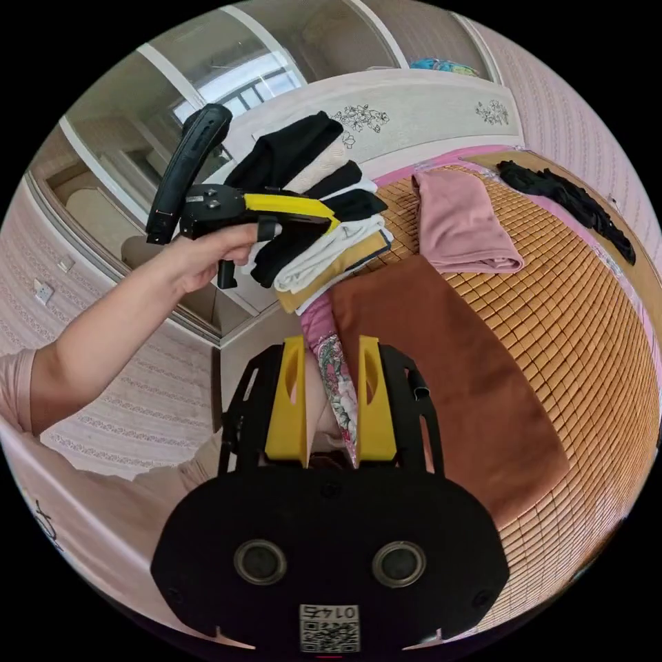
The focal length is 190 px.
> Which is at a greater distance from the camera, the surface at x=436, y=229 or the surface at x=435, y=355?
the surface at x=436, y=229
> Give me the depth of the surface at x=477, y=345. Roughly is fine.
Roughly 10 inches.
> Where along the depth axis is the surface at x=263, y=452, counting from the camera? Roughly is fine.
Around 2 inches.
> How far is the surface at x=448, y=238 from where the picture was taken? Roughly is fine.
The surface at x=448, y=238 sits about 13 inches away.
